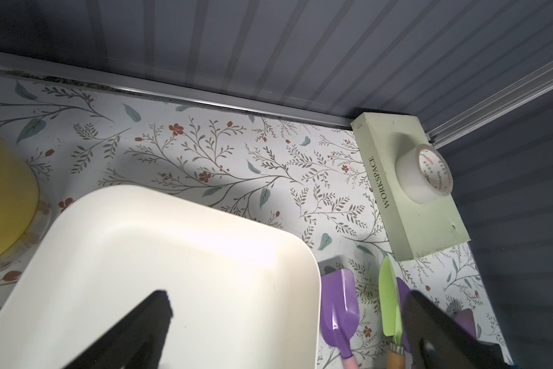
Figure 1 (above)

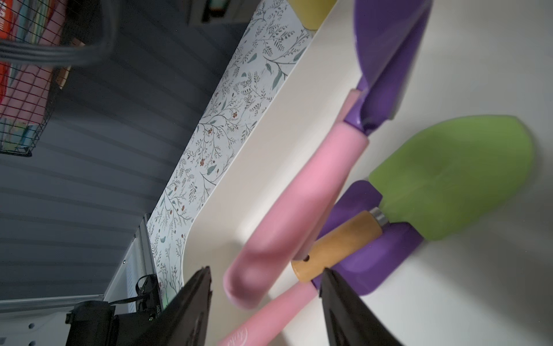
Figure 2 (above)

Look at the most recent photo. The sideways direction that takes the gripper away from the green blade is left.
